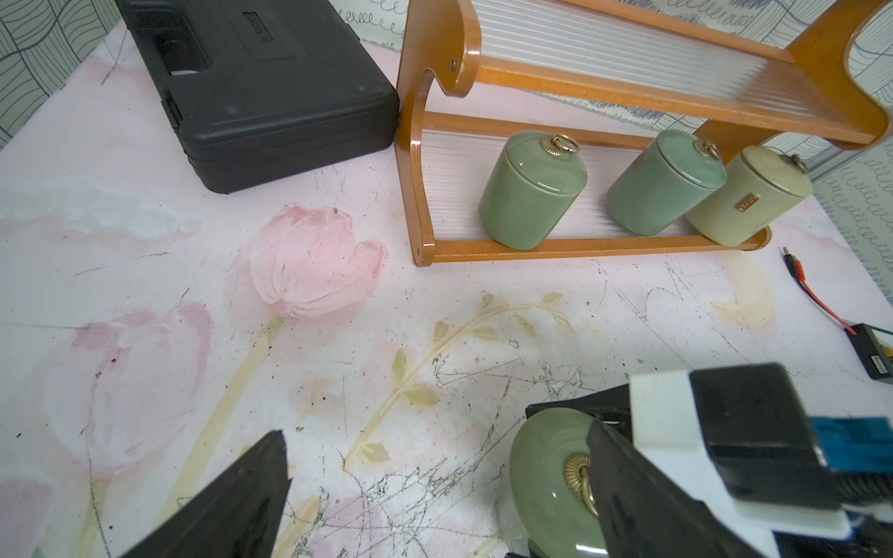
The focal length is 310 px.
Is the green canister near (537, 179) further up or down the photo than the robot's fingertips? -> up
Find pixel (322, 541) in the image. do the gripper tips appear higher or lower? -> higher
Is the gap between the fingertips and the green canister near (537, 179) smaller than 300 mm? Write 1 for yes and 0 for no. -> 1
